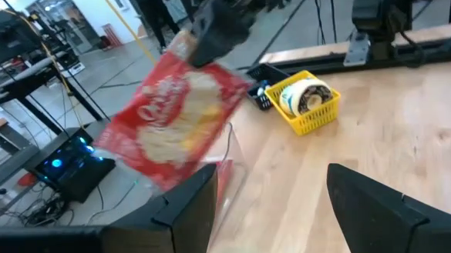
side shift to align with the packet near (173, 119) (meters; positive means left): 0.097
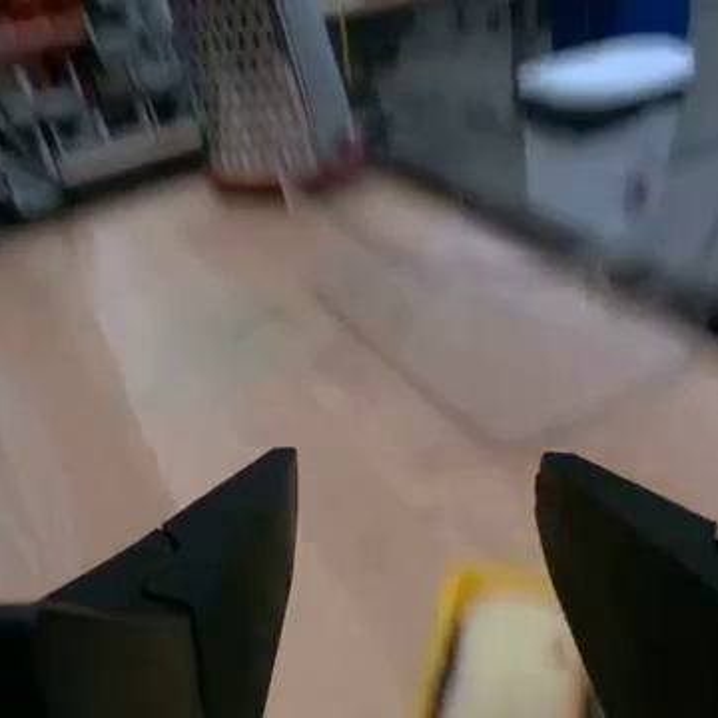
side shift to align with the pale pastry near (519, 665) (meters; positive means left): -0.038
